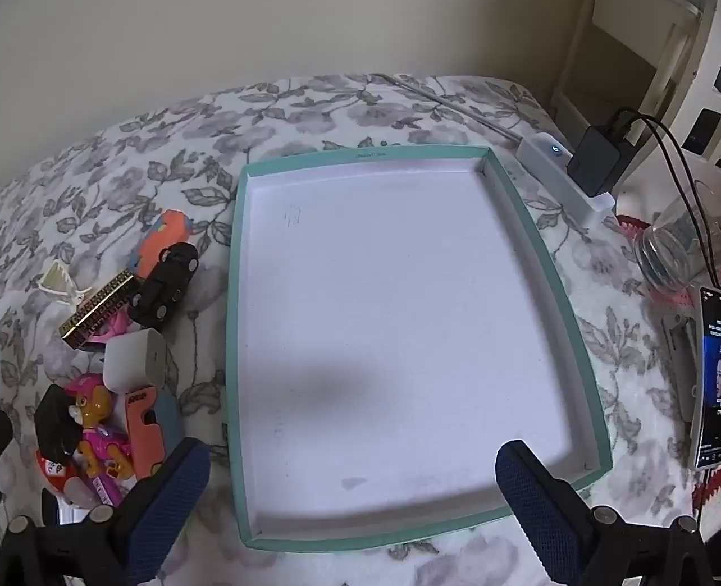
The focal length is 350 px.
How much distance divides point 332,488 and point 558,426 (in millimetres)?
159

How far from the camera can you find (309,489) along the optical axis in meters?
0.183

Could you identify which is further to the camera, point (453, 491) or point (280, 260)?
point (280, 260)

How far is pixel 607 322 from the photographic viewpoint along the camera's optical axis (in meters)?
0.241

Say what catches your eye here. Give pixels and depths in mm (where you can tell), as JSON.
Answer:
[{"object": "black adapter", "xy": [599, 160], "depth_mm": 245}, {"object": "glass jar", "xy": [681, 247]}, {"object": "tray", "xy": [236, 303], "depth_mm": 220}, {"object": "phone", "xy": [716, 376]}, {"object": "car", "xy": [165, 284], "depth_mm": 233}, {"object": "white power strip", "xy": [563, 180], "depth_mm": 294}]

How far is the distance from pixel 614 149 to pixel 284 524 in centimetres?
38.5

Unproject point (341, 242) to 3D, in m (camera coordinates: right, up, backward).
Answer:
(-0.015, 0.040, -0.273)

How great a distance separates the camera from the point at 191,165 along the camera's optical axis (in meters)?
0.339

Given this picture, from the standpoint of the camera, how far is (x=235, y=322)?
0.695 feet

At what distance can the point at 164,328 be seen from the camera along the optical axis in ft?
0.788

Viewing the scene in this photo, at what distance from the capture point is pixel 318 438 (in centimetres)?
19.9

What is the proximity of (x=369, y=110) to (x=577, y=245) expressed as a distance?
275mm

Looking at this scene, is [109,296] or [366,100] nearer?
[109,296]

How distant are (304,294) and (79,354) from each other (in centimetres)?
21.3

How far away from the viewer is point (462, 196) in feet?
0.988

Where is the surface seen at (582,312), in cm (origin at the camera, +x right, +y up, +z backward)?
(18.4, -1.0, -24.6)

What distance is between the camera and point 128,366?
19.7cm

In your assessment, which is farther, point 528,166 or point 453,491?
point 528,166
